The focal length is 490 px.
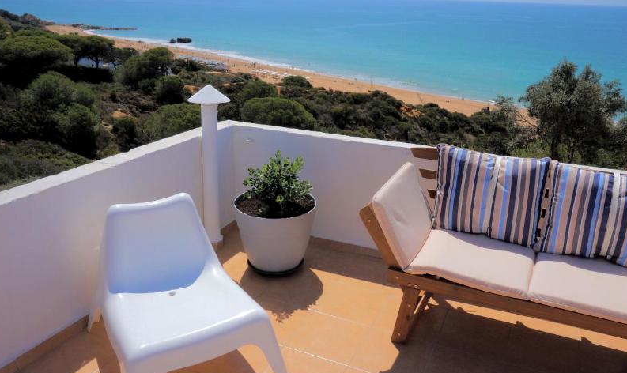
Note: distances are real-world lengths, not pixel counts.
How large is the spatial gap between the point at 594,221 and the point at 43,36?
2472 cm

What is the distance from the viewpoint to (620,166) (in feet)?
35.0

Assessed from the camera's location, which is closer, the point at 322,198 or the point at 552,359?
the point at 552,359

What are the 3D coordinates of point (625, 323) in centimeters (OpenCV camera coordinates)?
(129, 57, 194)

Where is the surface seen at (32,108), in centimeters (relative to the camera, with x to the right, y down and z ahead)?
(-867, -241, 1573)

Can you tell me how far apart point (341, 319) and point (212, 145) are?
55.3 inches

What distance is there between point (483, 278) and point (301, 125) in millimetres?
10299

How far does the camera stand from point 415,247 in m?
2.41

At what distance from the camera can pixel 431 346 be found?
2466 millimetres

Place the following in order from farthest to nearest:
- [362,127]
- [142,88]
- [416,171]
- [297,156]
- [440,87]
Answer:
[440,87], [142,88], [362,127], [297,156], [416,171]

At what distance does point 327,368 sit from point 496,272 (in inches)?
36.0

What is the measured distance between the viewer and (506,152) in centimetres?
1135

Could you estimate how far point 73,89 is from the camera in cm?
1713

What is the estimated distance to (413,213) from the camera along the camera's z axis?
251cm

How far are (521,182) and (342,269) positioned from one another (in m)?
1.30

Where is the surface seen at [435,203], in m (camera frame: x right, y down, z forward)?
(0.70, 0.10, 2.76)

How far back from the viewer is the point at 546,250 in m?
2.43

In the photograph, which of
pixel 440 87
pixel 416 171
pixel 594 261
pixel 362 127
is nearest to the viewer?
pixel 594 261

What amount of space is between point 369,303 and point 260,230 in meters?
0.79

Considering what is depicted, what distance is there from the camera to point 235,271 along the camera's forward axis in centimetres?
323

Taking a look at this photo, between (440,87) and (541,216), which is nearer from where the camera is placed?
(541,216)

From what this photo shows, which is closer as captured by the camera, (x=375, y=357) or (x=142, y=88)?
(x=375, y=357)

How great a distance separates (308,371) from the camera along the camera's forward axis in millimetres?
2292
